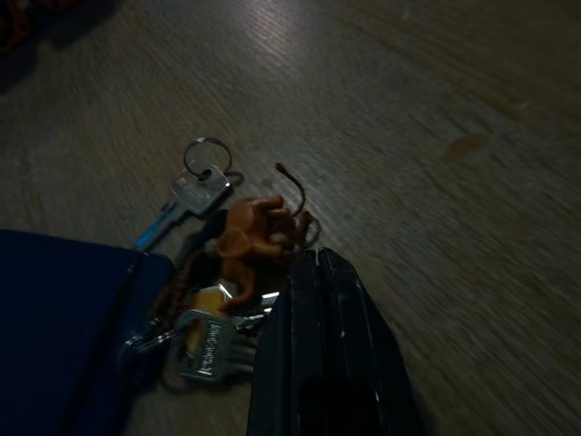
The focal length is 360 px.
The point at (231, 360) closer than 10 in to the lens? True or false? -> True.
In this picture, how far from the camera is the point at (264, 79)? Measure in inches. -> 7.3
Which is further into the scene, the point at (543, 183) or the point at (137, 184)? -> point at (137, 184)
